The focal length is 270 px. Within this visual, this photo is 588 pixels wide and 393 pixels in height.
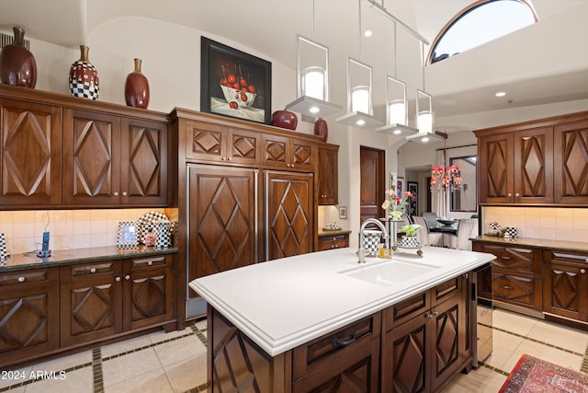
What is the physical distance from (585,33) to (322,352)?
158 inches

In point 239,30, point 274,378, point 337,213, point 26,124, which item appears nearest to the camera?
point 274,378

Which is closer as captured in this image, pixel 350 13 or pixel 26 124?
pixel 26 124

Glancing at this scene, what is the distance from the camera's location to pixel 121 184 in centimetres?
284

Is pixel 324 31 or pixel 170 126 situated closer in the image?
pixel 170 126

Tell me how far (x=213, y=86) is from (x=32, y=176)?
2.24 metres

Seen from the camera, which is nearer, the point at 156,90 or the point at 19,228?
the point at 19,228

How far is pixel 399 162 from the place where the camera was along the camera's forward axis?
982 centimetres

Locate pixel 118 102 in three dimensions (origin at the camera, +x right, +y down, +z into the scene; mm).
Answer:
(-2025, -1078, 3129)

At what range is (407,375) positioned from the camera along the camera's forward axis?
156cm

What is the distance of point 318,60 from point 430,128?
2599 mm

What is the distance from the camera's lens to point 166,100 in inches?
134

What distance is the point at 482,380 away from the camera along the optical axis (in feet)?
6.92

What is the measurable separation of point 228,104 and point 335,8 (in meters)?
1.83

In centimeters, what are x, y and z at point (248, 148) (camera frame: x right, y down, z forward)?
(-57, -60, 342)

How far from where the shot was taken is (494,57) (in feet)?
11.0

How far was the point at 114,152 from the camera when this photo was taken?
2787 millimetres

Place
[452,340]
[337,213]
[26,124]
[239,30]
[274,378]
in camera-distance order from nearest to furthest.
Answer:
[274,378] < [452,340] < [26,124] < [239,30] < [337,213]

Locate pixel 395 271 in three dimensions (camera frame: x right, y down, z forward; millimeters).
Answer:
(776, 569, 2078)

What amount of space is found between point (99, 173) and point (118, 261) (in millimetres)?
899

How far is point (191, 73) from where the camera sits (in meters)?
3.59

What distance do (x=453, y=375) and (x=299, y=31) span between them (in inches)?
164

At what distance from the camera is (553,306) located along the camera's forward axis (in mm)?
3119
